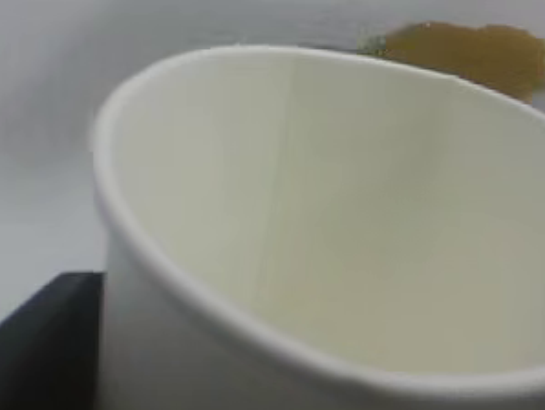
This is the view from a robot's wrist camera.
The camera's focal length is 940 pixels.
Looking at this photo, is pixel x=44, y=213 or pixel x=256, y=176 farther from where the picture was taken? Answer in JSON. Answer: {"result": "pixel x=44, y=213"}
I need the actual distance from pixel x=262, y=37 to pixel x=238, y=381, not the on-screen one. In inches, please. Answer in JSON. Answer: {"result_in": 8.4}
Tell me whether pixel x=384, y=191 is closer to the camera than pixel x=238, y=381. Answer in JSON. Answer: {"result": false}
how far away is pixel x=448, y=293 from the camera in this shot
In inches, please. Answer in JSON. Answer: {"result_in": 5.2}
distance from camera to pixel x=262, y=37, in inches? Answer in JSON. Answer: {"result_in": 11.1}
How far is pixel x=11, y=377 from me, looking through this camera, in inches? Answer in JSON. Answer: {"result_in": 3.7}
Estimate how far pixel x=256, y=176 lies from pixel x=448, y=293 in the physical scene. In inches, please. Answer in JSON. Answer: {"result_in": 1.2}
What's the as-the-crow-flies distance from pixel x=44, y=213 to pixel x=384, y=191, in inches? Answer in JSON. Answer: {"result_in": 4.8}
